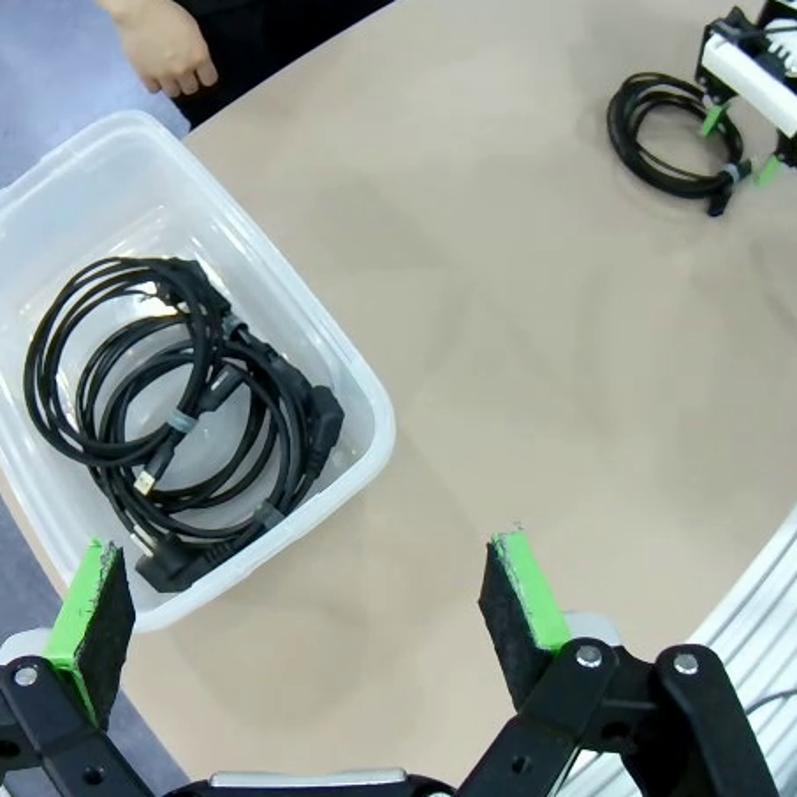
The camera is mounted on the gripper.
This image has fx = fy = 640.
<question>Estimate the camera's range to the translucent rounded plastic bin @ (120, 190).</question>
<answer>0.489 metres.</answer>
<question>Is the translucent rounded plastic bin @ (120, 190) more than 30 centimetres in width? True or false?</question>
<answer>False.</answer>
